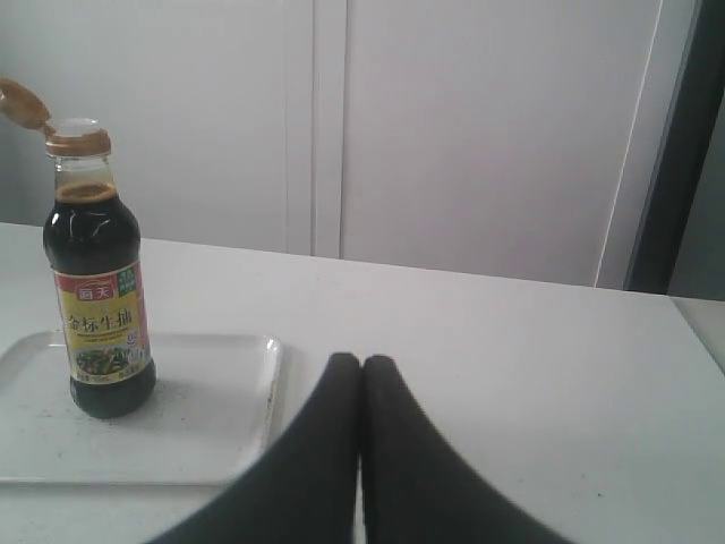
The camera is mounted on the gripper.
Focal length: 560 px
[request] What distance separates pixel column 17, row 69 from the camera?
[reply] 1241 mm
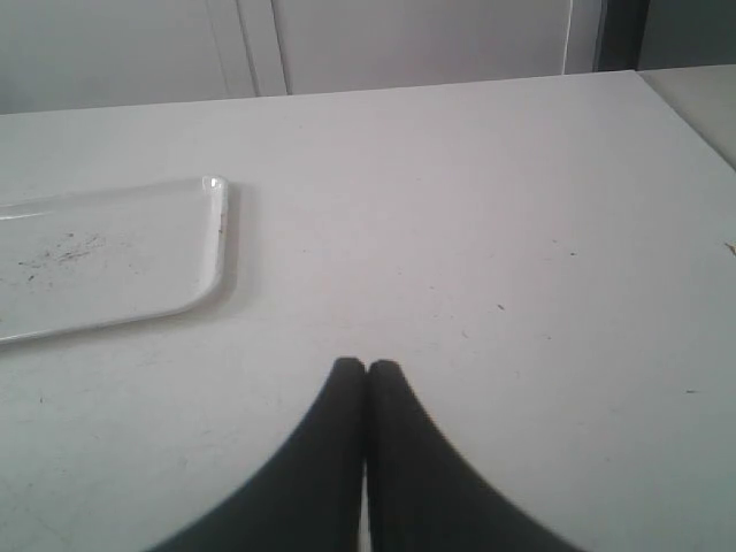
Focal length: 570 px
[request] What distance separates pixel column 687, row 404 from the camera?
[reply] 298 mm
